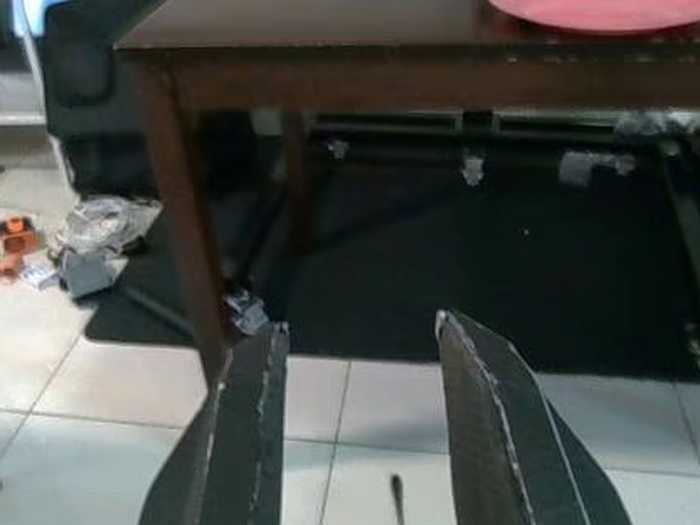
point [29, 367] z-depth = 45.6 in.
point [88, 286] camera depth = 51.3 in.
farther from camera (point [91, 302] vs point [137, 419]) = Point [91, 302].
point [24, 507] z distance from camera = 37.0 in.
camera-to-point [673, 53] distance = 22.8 in.
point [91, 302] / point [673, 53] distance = 42.3 in.
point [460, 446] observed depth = 3.5 in.
